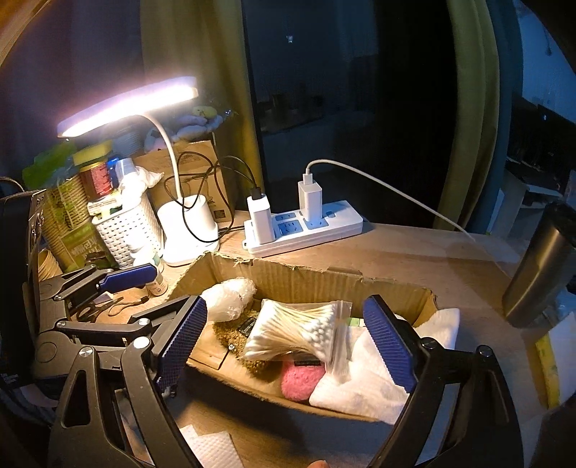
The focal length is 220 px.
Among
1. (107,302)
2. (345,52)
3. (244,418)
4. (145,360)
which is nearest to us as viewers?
(145,360)

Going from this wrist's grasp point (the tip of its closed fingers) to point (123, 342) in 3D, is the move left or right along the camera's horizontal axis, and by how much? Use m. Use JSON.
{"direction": "left", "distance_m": 0.089}

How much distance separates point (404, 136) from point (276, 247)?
0.65 metres

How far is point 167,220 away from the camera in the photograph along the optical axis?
1.105 feet

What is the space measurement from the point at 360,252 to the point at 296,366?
0.21 m

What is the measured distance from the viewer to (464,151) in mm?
517

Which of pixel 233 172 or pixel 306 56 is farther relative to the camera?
pixel 306 56

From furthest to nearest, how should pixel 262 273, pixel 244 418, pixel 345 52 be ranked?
pixel 345 52 → pixel 262 273 → pixel 244 418

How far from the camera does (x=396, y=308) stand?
0.666 ft

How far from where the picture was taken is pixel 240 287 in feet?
0.76

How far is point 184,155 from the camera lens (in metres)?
0.32

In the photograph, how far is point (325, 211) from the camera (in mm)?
375

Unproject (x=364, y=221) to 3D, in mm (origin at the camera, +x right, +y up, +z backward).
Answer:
(145, 25, -383)

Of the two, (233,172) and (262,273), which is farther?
(233,172)

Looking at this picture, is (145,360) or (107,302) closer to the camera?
(145,360)

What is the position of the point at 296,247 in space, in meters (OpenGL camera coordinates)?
(0.018, -0.018, -0.341)

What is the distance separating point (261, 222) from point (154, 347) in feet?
0.79

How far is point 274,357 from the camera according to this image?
0.18 meters

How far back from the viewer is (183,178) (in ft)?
1.17

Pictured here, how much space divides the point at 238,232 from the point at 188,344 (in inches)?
12.62

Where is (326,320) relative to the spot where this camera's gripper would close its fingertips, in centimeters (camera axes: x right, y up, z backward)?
(3.6, -3.8, -5.4)

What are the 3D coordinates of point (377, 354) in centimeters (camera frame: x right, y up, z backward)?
(7.6, -9.7, -15.1)

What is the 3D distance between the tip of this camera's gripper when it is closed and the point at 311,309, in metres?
0.08

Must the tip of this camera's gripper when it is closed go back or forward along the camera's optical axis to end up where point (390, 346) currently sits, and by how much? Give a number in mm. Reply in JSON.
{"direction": "back", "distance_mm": 50}

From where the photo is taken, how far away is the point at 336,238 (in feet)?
1.15

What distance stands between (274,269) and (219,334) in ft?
0.31

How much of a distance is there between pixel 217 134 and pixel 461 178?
2.520 feet
